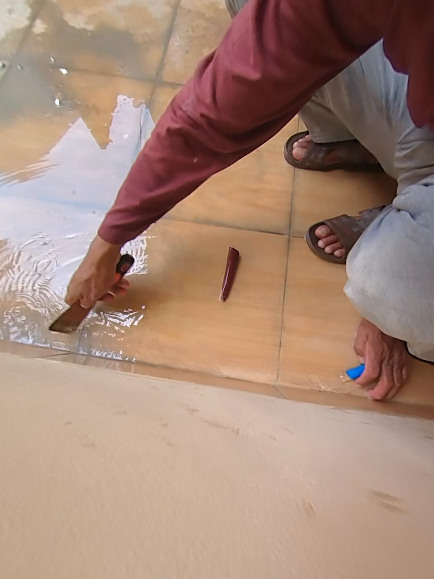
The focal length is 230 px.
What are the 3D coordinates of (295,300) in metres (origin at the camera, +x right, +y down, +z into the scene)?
(0.164, 0.022, 0.481)

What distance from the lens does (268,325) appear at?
18.70 inches

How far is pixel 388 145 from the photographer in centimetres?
34.9

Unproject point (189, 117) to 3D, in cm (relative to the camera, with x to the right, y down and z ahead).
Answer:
(-3.1, -19.7, 25.8)

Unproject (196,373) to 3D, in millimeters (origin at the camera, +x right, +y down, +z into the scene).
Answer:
(-38, 160, 465)

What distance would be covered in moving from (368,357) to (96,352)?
0.512 meters

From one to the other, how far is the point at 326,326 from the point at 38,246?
63.8 cm

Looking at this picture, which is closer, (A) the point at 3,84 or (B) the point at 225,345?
(B) the point at 225,345

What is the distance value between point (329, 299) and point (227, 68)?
0.418 metres

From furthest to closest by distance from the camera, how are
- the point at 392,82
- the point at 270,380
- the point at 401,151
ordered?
1. the point at 270,380
2. the point at 401,151
3. the point at 392,82

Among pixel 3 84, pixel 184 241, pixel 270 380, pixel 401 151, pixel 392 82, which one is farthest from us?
pixel 3 84

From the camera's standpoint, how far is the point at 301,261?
0.492 metres

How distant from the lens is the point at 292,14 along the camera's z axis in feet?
0.500

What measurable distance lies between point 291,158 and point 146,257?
41.0 centimetres

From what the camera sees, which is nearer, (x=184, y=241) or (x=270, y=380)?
(x=270, y=380)

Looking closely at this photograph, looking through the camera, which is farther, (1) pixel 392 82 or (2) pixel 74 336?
(2) pixel 74 336

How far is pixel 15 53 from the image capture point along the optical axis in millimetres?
629

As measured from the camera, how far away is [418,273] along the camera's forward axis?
0.146 m

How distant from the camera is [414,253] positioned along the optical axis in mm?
148

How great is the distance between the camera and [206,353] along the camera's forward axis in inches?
18.57

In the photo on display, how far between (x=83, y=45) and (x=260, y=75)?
31.05 inches

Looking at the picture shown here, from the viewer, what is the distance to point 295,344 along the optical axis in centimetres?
46.5

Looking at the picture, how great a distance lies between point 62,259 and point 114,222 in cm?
26.7
